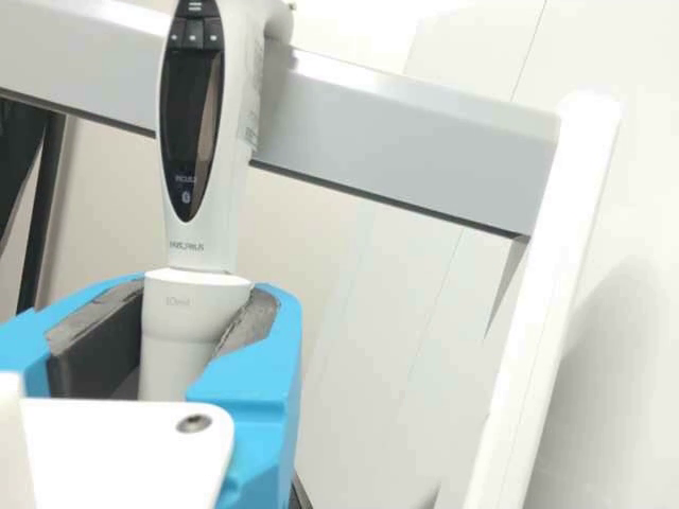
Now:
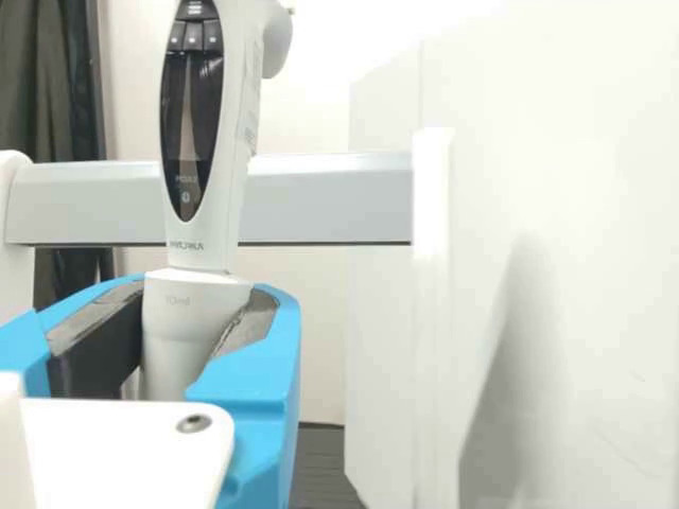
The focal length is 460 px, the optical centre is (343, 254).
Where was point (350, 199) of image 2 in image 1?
[462, 157]
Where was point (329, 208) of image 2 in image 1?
[429, 160]
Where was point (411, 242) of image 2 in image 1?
[523, 235]
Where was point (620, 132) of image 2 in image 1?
out of view
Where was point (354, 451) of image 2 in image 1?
[306, 425]
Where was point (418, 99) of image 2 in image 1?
[522, 56]
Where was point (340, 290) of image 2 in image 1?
[310, 243]
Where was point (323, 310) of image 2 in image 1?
[286, 259]
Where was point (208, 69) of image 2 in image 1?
moved
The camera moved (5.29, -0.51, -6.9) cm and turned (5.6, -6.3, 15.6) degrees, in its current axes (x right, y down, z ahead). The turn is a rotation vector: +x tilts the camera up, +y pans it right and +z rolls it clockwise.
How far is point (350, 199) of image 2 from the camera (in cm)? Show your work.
Match in image 1: (462, 157)
Lens distortion: small
With the camera's turn undone = (462, 157) rotated by (-5.6, 6.3, -15.6) degrees = (489, 165)
Parallax in x = 489 − 350 = 139 px
Pixels from centre = 489 − 343 = 146 px
Depth = (focal length × move right − pixels from centre × move ahead) / parallax = (460 × 5.29 − 146 × (-6.9)) / 139 = (2433.4 − (-1007.4)) / 139 = 3440.8 / 139 = 24.8 cm
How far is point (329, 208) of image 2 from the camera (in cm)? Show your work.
Match in image 1: (429, 160)
Lens distortion: small
With the camera's turn undone = (429, 160) rotated by (-5.6, 6.3, -15.6) degrees = (457, 177)
Parallax in x = 457 − 329 = 128 px
Pixels from centre = 457 − 343 = 114 px
Depth = (focal length × move right − pixels from centre × move ahead) / parallax = (460 × 5.29 − 114 × (-6.9)) / 128 = (2433.4 − (-786.6)) / 128 = 3220 / 128 = 25.2 cm
